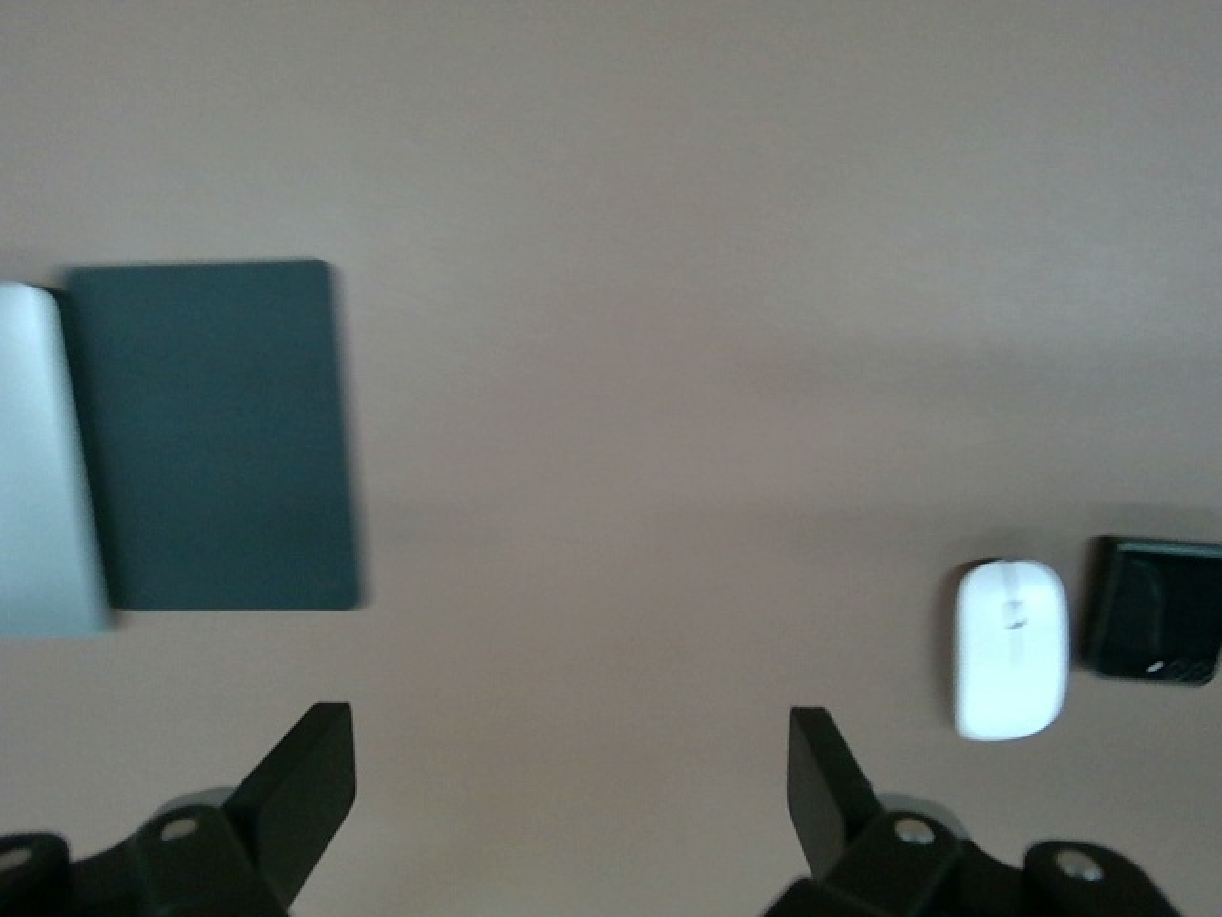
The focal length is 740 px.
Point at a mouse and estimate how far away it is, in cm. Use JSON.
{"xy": [1012, 616], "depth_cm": 41.9}
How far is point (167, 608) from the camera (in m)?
0.46
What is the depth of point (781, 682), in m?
0.46
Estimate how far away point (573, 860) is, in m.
0.48
